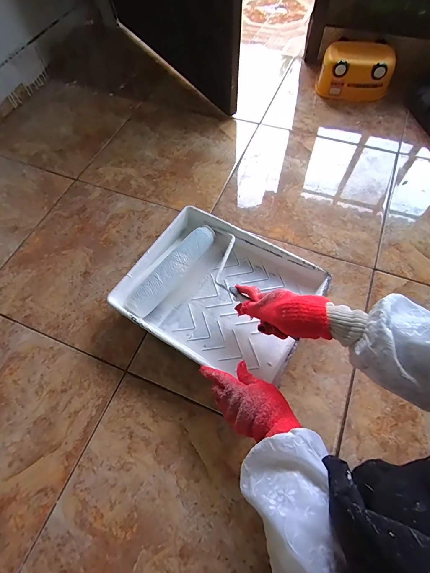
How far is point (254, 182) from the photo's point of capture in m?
0.768

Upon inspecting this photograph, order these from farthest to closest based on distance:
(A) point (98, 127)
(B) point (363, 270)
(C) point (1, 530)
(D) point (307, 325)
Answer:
(A) point (98, 127) → (B) point (363, 270) → (C) point (1, 530) → (D) point (307, 325)

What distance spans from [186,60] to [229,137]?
291mm

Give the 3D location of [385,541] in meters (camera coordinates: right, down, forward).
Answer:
(0.103, 0.154, 0.171)

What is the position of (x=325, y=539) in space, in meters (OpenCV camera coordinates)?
(0.100, 0.231, 0.259)

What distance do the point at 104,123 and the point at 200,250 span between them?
2.023 ft

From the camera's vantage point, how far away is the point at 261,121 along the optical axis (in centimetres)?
88.1

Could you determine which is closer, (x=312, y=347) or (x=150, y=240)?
(x=312, y=347)

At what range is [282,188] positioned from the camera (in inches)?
29.82

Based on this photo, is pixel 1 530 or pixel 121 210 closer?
pixel 1 530

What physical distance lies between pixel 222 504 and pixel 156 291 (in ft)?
1.256

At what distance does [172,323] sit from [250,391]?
0.218m

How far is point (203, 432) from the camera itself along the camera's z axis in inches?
19.84

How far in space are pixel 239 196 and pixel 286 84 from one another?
518mm

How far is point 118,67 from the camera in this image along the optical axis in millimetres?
1053

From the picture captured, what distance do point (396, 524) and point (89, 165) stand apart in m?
0.944

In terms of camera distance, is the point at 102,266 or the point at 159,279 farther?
the point at 102,266

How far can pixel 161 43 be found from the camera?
0.977 meters

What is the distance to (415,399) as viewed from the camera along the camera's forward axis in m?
0.347

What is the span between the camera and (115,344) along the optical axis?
1.902 feet

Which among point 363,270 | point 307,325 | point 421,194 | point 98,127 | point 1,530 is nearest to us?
point 307,325

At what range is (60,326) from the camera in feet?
1.982

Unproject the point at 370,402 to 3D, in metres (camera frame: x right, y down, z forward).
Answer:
(0.281, 0.209, 0.511)
